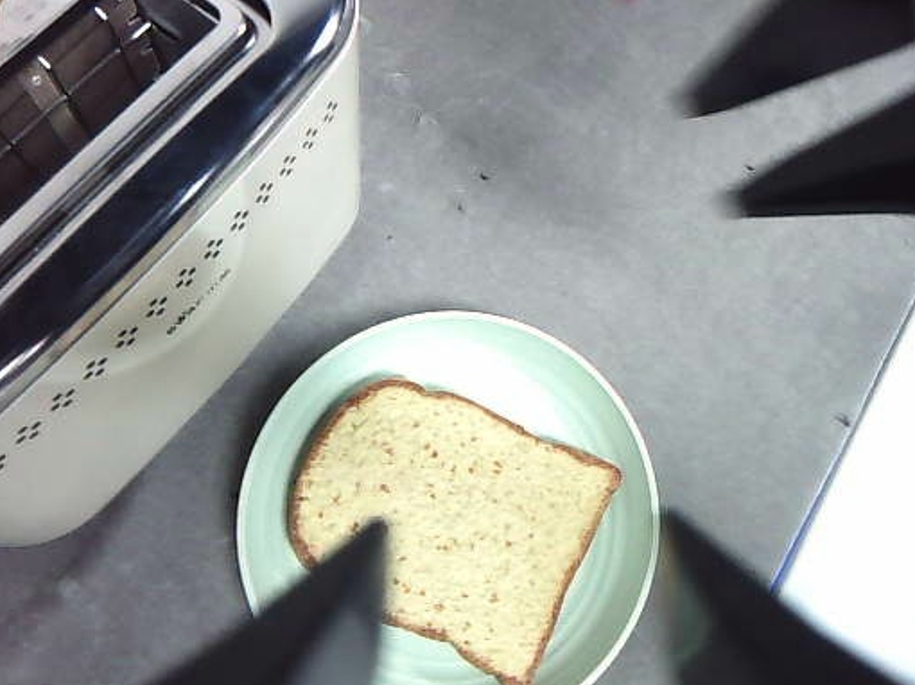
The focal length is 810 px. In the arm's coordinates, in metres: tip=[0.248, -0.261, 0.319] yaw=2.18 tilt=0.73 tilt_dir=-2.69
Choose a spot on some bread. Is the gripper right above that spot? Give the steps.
Bread: pixel (494, 510)
Where the gripper would land: (451, 609)
Offset right in the picture ≈ 0.019 m
Offset up in the picture ≈ 0.045 m
Picture right, in the arm's axes = (cos(yaw), sin(yaw)) = (cos(2.18), sin(2.18)) = (-0.572, 0.820)
Picture up, in the arm's axes = (-sin(yaw), cos(yaw)) = (-0.820, -0.572)
Move = offset right * picture right + offset up * picture up = 0.019 * (-0.572, 0.820) + 0.045 * (-0.820, -0.572) = (-0.048, -0.010) m
New position = tip + move = (0.248, -0.261) + (-0.048, -0.010) = (0.200, -0.271) m
Distance to move = sqrt((-0.048)^2 + (-0.010)^2) = 0.049 m
Lined up (within 0.02 m)? 0.049 >= 0.02, so no
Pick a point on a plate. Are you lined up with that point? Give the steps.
Plate: pixel (497, 361)
Where the gripper would land: (451, 609)
Offset right in the picture ≈ 0.023 m
Offset up in the picture ≈ 0.127 m
Picture right, in the arm's axes = (cos(yaw), sin(yaw)) = (cos(2.18), sin(2.18)) = (-0.572, 0.820)
Picture up, in the arm's axes = (-sin(yaw), cos(yaw)) = (-0.820, -0.572)
Move = offset right * picture right + offset up * picture up = 0.023 * (-0.572, 0.820) + 0.127 * (-0.820, -0.572) = (-0.117, -0.054) m
New position = tip + move = (0.248, -0.261) + (-0.117, -0.054) = (0.131, -0.315) m
Distance to move = sqrt((-0.117)^2 + (-0.054)^2) = 0.129 m
Lined up (within 0.02 m)? 0.129 >= 0.02, so no
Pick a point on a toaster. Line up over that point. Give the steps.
Toaster: pixel (149, 133)
Where the gripper would land: (451, 609)
Offset right in the picture ≈ -0.102 m
Offset up in the picture ≈ 0.132 m
Picture right, in the arm's axes = (cos(yaw), sin(yaw)) = (cos(2.18), sin(2.18)) = (-0.572, 0.820)
Picture up, in the arm's axes = (-sin(yaw), cos(yaw)) = (-0.820, -0.572)
Move = offset right * picture right + offset up * picture up = -0.102 * (-0.572, 0.820) + 0.132 * (-0.820, -0.572) = (-0.050, -0.159) m
New position = tip + move = (0.248, -0.261) + (-0.050, -0.159) = (0.198, -0.420) m
Distance to move = sqrt((-0.050)^2 + (-0.159)^2) = 0.167 m
Lined up before the move (within 0.02 m)? 0.167 >= 0.02, so no
